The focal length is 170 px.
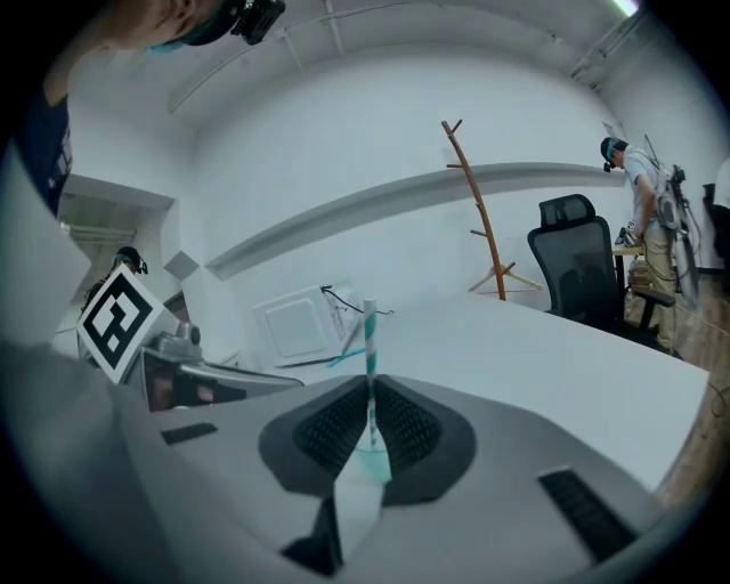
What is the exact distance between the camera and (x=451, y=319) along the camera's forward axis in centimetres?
60.6

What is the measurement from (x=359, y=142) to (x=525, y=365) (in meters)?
1.272

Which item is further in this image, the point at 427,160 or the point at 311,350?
the point at 427,160

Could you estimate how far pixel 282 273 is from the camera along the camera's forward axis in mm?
1133

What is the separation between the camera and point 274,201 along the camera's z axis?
947mm

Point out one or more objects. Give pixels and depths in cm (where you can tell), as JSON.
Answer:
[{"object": "teal-and-white striped straw", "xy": [370, 338], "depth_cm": 9.3}, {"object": "cup", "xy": [372, 459]}]

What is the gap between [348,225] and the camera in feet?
3.484

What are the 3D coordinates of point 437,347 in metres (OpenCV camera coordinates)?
(0.183, 0.155, 0.447)

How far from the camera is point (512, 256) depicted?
0.977 metres

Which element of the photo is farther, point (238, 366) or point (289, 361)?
point (238, 366)

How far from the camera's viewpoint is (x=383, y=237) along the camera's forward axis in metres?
1.050

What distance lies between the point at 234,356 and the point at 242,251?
30.40 inches

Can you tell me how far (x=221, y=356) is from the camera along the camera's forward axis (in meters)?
1.022

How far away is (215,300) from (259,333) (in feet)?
1.488

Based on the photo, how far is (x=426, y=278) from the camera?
105.0 centimetres

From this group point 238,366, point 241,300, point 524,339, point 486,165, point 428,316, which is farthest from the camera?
point 241,300

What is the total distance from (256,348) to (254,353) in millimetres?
49

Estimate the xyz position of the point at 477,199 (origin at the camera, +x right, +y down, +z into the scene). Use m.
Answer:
(0.524, -0.455, 0.714)
